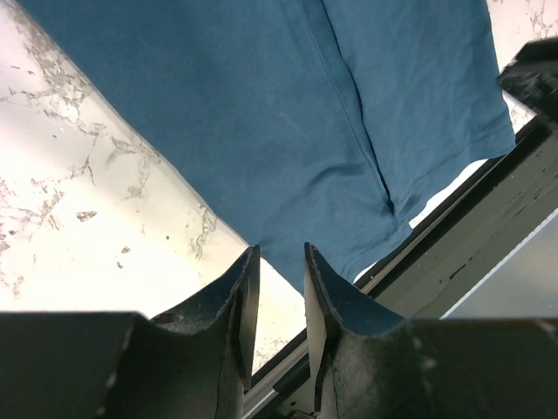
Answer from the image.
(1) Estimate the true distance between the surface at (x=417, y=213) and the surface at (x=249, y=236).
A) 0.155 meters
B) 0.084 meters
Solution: A
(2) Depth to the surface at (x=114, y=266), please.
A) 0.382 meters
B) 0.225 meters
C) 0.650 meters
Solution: B
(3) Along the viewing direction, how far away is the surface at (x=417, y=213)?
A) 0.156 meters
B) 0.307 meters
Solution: B
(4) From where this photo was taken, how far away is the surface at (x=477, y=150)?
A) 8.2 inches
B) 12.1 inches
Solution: B
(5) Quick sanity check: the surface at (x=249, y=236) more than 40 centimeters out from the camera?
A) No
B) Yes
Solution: A
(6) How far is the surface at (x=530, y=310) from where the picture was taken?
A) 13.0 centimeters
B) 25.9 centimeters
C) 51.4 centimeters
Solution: C
